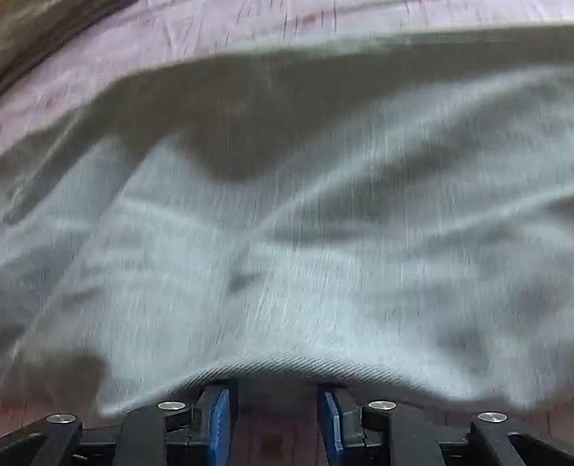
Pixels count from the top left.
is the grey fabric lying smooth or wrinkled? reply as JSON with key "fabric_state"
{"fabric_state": "wrinkled"}
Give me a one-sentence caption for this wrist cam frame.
A rumpled grey cloth lies on a pinkish surface in front of the gripper.
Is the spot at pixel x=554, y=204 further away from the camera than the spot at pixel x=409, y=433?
yes
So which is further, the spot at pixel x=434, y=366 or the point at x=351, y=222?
the point at x=351, y=222
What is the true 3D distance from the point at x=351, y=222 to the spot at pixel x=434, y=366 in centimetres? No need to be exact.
7 centimetres
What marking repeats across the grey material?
small, pale vertical flecks
